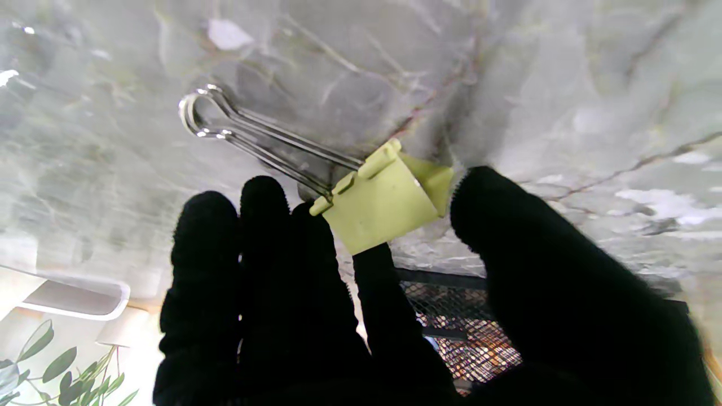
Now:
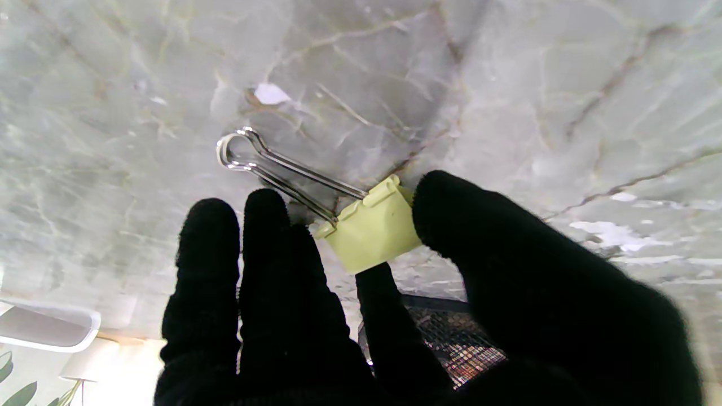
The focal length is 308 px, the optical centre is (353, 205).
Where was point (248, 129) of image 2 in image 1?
[211, 88]
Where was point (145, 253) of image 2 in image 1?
[143, 230]
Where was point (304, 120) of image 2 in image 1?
[277, 69]
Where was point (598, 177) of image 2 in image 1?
[662, 133]
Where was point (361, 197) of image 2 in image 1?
[356, 168]
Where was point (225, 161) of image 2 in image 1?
[195, 128]
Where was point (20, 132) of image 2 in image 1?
out of view
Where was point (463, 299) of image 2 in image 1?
[483, 275]
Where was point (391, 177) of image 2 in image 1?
[391, 142]
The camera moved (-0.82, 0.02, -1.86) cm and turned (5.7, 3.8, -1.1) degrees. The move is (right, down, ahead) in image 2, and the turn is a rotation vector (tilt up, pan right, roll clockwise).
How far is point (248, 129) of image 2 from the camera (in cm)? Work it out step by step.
Same point in image 1: (211, 88)
Lens distortion: small
With the camera's turn undone = (211, 88) rotated by (-5.7, -3.8, 1.1) degrees = (193, 116)
Shift in x = 193 - 248 = -55 px
Pixels from centre = 193 - 353 = -160 px
Depth = (focal length · move right - pixels from centre · move ahead) / shift = (308 · (-0.82) - (-160) · (-1.86)) / (-55) = (-252.56 - 297.6) / (-55) = -550.16 / (-55) = 10.0 cm
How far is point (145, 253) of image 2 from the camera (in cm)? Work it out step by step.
Same point in image 1: (143, 230)
Lens distortion: small
With the camera's turn undone = (143, 230) rotated by (-5.7, -3.8, 1.1) degrees = (108, 259)
Shift in x = 108 - 145 = -37 px
Pixels from centre = 108 - 353 = -245 px
Depth = (focal length · move right - pixels from centre · move ahead) / shift = (308 · (-0.82) - (-245) · (-1.86)) / (-37) = (-252.56 - 455.7) / (-37) = -708.26 / (-37) = 19.1 cm
